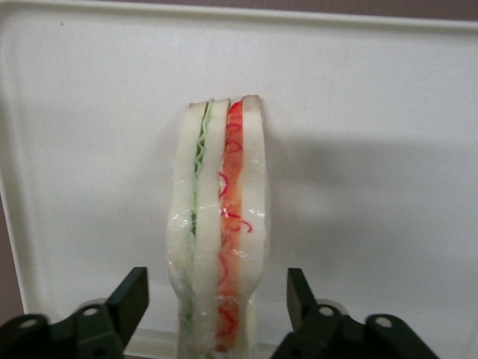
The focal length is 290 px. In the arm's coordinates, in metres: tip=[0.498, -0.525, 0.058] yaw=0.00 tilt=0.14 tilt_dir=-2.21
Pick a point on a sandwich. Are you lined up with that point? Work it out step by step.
Sandwich: at (219, 224)
Where the gripper would land: (219, 276)
Error right in the image ~ 0.005 m
Error up in the image ~ 0.043 m
Image right, in the arm's axes = (cos(yaw), sin(yaw)) = (cos(0.00), sin(0.00)) = (1.000, 0.000)
Image up, in the arm's axes = (-sin(yaw), cos(yaw)) = (0.000, 1.000)
Move = error right * image right + error up * image up = 0.005 * (1.000, 0.000) + 0.043 * (0.000, 1.000) = (0.005, 0.043) m
Target = tip + move = (0.498, -0.525) + (0.005, 0.043) = (0.503, -0.482) m
Distance to move = sqrt(0.005**2 + 0.043**2) = 0.043 m
Lined up (within 0.02 m)? 0.043 >= 0.02, so no
